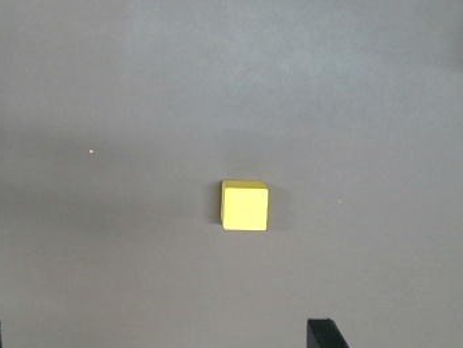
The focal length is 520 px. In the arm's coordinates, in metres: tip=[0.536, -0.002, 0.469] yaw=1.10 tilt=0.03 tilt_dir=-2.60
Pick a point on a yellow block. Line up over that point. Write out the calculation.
Yellow block: at (244, 198)
Going straight down, the gripper lands at: (186, 151)
Gap right in the image ≈ 0.067 m
Gap up in the image ≈ -0.051 m
Image right, in the arm's axes = (cos(yaw), sin(yaw)) = (cos(1.10), sin(1.10)) = (0.454, 0.891)
Image up, in the arm's axes = (-sin(yaw), cos(yaw)) = (-0.891, 0.454)
Move = gap right × image right + gap up × image up = 0.067 × (0.454, 0.891) + (-0.051) × (-0.891, 0.454) = (0.076, 0.037) m
Goal = tip + move = (0.536, -0.002) + (0.076, 0.037) = (0.612, 0.035) m
Length of the move = √(0.076² + 0.037²) = 0.085 m
Already lined up (within 0.02 m)? 0.085 ≥ 0.02, so no
